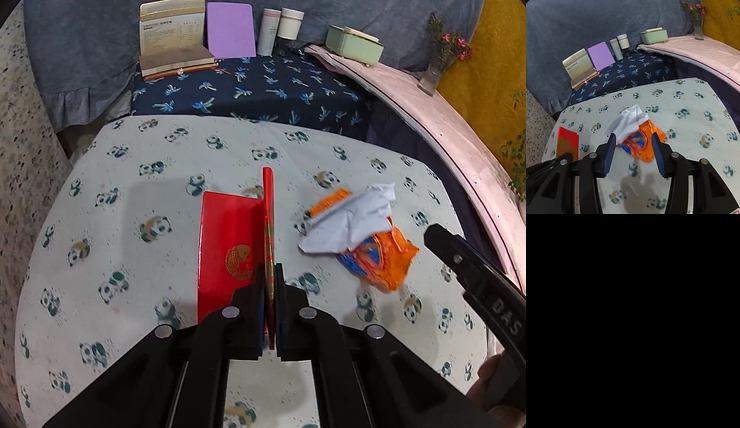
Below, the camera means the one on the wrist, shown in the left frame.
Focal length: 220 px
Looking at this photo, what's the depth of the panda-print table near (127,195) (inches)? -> 9.0 in, roughly.
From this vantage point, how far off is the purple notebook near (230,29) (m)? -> It's 0.532 m away.
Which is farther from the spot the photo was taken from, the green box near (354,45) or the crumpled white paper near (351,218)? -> The green box sits farther back.
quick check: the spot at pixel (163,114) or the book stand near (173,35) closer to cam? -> The spot at pixel (163,114) is closest.
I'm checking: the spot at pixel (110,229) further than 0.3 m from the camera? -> no
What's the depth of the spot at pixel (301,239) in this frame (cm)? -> Close to 23.0 cm.
